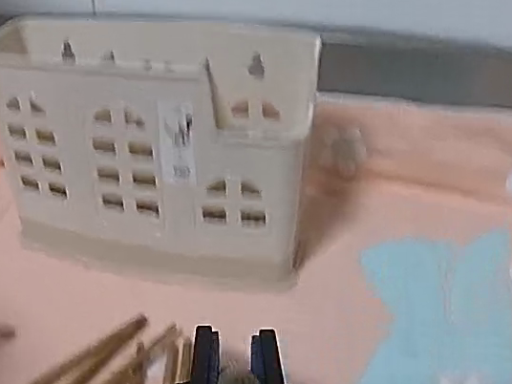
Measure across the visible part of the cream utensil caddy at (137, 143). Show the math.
Actual size ≈ 15.4 cm
Opposite edges: (125, 266), (151, 20)
Size in pixels = √((151 - 125)² + (266 - 20)²) = 247 px
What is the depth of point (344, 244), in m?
0.395
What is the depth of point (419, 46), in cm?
38.9
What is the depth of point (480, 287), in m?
0.358
